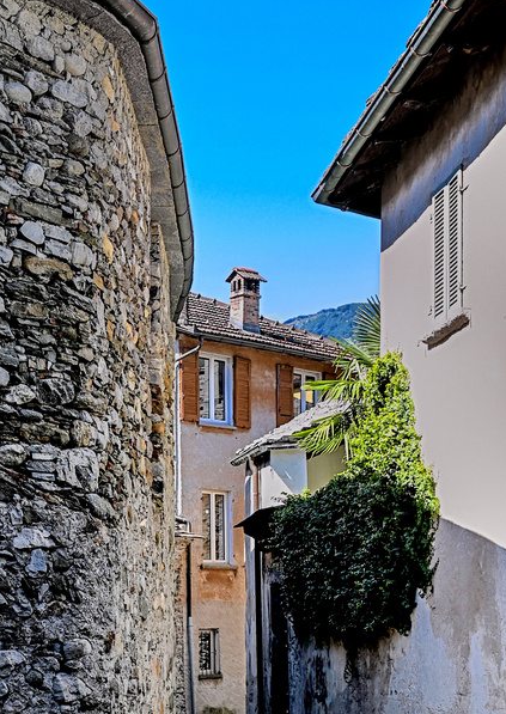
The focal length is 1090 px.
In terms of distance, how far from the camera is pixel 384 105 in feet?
33.4

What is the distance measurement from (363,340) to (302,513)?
92.6 inches

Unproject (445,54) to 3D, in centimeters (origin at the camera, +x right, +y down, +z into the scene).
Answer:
(165, -259, 927)

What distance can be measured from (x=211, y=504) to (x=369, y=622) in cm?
1181

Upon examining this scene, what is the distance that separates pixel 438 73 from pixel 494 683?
17.1ft

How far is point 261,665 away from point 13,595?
40.4 feet

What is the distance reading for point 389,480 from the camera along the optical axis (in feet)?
36.5

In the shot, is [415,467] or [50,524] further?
[415,467]

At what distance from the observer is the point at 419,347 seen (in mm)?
10561

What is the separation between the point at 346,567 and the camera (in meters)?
11.9

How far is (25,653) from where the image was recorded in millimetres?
5368

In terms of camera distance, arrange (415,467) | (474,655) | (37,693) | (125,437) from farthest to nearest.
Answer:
(415,467), (474,655), (125,437), (37,693)

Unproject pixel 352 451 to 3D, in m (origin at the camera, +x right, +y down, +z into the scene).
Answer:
(1.12, 1.06, 12.27)

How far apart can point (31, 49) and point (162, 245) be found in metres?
3.65

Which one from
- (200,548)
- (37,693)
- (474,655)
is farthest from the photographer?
(200,548)

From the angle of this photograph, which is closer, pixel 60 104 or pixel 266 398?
pixel 60 104

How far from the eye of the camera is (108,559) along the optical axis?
19.4 ft

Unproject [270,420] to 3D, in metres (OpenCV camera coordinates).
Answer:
(0.39, 1.36, 23.47)

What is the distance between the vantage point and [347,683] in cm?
1226

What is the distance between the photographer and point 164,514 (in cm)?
932

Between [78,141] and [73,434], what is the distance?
5.43ft

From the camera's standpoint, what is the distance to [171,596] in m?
9.96
